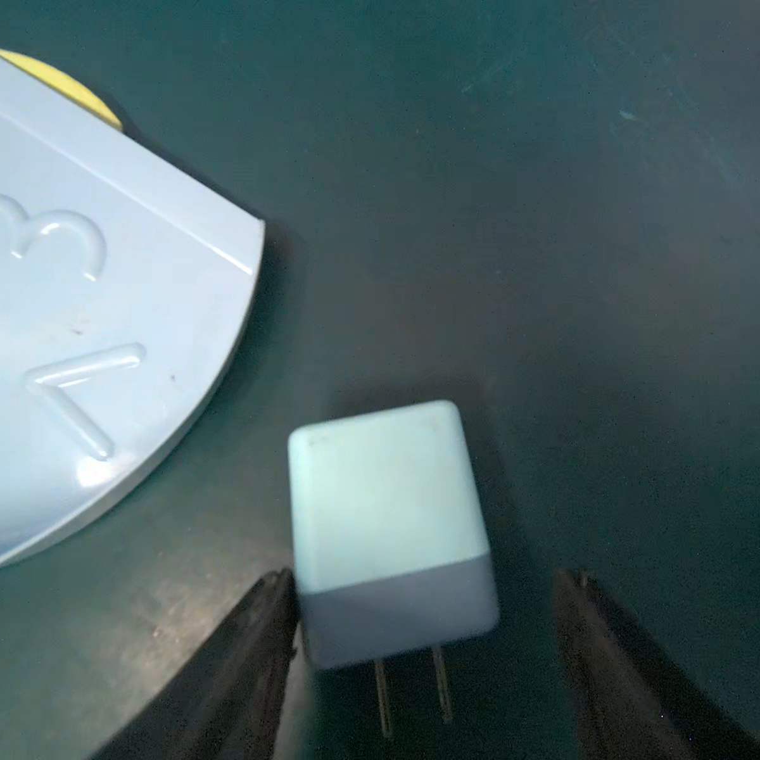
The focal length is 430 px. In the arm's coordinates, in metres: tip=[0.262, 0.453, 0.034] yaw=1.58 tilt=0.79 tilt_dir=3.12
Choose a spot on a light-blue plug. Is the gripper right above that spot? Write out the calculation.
Light-blue plug: pixel (386, 521)
Where the gripper would land: (435, 614)
Offset right in the picture ≈ -0.011 m
Offset up in the picture ≈ 0.018 m
Picture right, in the arm's axes = (cos(yaw), sin(yaw)) = (cos(1.58), sin(1.58)) = (-0.009, 1.000)
Picture up, in the arm's axes = (-sin(yaw), cos(yaw)) = (-1.000, -0.009)
Move = offset right × picture right + offset up × picture up = -0.011 × (-0.009, 1.000) + 0.018 × (-1.000, -0.009) = (-0.018, -0.011) m
Target = tip + move = (0.262, 0.453) + (-0.018, -0.011) = (0.244, 0.442) m
Distance to move = √((-0.018)² + (-0.011)²) = 0.021 m
Lined up (within 0.02 m)? 0.021 ≥ 0.02, so no
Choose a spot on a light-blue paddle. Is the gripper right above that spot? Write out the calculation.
Light-blue paddle: pixel (6, 329)
Where the gripper would land: (435, 614)
Offset right in the picture ≈ -0.121 m
Offset up in the picture ≈ 0.066 m
Picture right, in the arm's axes = (cos(yaw), sin(yaw)) = (cos(1.58), sin(1.58)) = (-0.009, 1.000)
Picture up, in the arm's axes = (-sin(yaw), cos(yaw)) = (-1.000, -0.009)
Move = offset right × picture right + offset up × picture up = -0.121 × (-0.009, 1.000) + 0.066 × (-1.000, -0.009) = (-0.065, -0.122) m
Target = tip + move = (0.262, 0.453) + (-0.065, -0.122) = (0.197, 0.331) m
Distance to move = √((-0.065)² + (-0.122)²) = 0.138 m
Lined up (within 0.02 m)? 0.138 ≥ 0.02, so no
